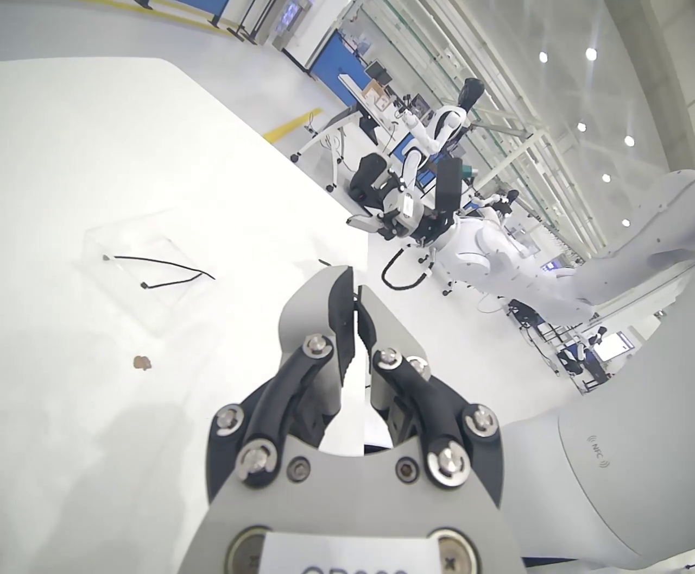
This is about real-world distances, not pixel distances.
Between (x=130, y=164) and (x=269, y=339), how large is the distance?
27.2 cm

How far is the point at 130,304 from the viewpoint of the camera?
218 mm

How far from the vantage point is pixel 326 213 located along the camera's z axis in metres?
0.610

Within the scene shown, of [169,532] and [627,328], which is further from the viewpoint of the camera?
[627,328]

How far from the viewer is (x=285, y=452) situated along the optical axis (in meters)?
0.063

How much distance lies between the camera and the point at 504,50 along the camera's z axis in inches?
155.92

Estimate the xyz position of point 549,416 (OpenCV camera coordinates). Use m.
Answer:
(0.303, 0.198, 0.382)

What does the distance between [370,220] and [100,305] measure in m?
0.314

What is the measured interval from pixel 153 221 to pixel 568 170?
6397mm

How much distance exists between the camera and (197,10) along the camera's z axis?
2.537 m

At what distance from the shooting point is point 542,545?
11.32 inches

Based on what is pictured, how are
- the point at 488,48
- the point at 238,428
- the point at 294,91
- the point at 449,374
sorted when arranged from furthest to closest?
the point at 488,48
the point at 294,91
the point at 449,374
the point at 238,428

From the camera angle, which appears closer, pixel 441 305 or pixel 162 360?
pixel 162 360

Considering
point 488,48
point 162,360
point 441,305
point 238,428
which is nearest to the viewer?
point 238,428

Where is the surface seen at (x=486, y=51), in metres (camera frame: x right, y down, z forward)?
(2.306, -4.084, 4.196)

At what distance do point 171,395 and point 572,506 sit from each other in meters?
0.454

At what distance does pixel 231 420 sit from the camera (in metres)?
0.071

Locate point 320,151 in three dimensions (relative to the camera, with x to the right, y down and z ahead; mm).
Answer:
(-346, -1478, 2805)

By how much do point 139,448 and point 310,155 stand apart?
9.270ft

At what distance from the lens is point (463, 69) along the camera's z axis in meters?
4.483

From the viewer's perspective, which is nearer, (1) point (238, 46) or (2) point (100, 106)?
(2) point (100, 106)

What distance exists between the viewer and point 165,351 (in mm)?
219

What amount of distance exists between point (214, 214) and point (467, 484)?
395 millimetres
